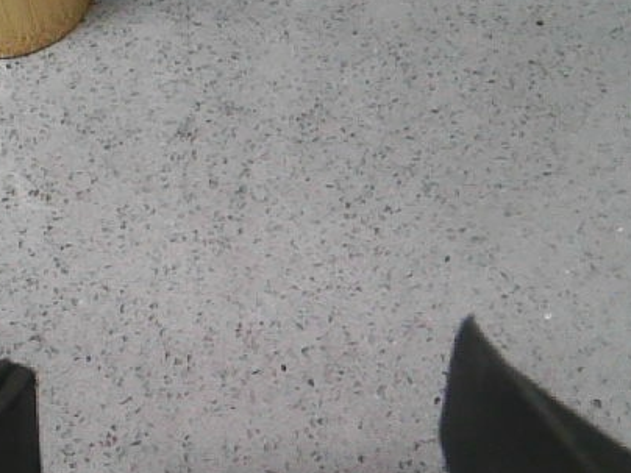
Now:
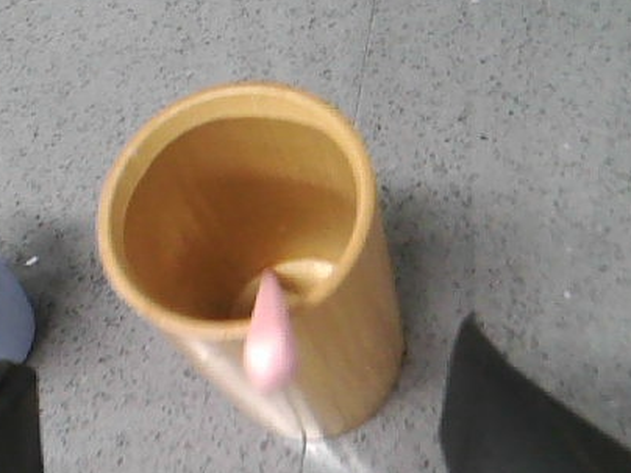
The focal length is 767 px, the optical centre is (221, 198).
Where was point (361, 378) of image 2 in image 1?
out of view
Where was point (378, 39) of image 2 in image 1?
out of view
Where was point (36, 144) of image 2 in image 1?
out of view
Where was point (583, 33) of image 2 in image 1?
out of view
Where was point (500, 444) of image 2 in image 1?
on the gripper
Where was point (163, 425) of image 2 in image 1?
out of view
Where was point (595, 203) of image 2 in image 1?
out of view
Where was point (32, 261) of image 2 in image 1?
out of view
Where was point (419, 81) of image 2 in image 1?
out of view
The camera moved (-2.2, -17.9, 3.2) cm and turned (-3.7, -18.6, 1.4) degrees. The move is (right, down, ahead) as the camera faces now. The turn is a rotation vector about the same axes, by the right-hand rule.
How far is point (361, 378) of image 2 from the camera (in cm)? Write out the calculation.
In image 1: out of view, so can't triangulate
Depth by eye ≈ 26.4 cm
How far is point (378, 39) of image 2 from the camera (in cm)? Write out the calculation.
In image 1: out of view, so can't triangulate
Depth by eye ≈ 39.7 cm
